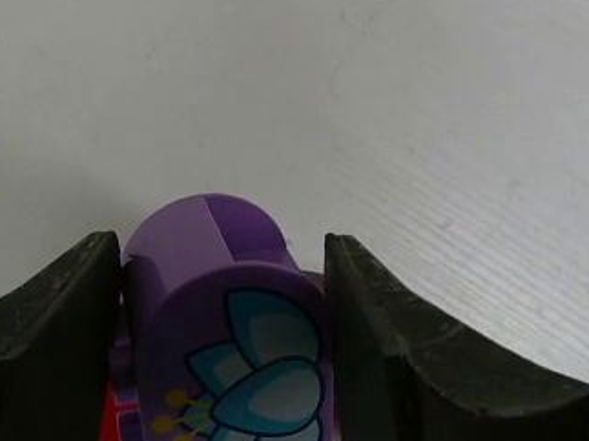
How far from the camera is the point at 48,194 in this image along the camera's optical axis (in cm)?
29.3

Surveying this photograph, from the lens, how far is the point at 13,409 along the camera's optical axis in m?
0.08

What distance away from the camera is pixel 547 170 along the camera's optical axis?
0.30m

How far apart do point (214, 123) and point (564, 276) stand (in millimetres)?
157

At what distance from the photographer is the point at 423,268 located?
297 millimetres

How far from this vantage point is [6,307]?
101mm

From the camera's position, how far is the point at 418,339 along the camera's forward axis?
0.09 m

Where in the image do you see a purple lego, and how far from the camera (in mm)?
[228, 383], 131 mm

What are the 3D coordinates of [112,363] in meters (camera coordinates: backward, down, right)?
(-0.133, 0.027, -0.034)

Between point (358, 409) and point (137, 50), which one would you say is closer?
point (358, 409)

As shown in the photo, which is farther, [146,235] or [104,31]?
[104,31]

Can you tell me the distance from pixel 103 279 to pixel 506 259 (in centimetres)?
21.0

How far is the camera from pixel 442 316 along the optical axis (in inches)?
3.91

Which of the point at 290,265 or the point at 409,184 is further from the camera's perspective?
the point at 409,184

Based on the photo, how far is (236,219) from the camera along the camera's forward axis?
14.7 cm

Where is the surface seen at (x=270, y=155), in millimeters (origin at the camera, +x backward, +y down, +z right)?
(-298, -27, -10)

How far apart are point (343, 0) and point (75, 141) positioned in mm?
129

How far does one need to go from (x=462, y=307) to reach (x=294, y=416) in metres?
0.17
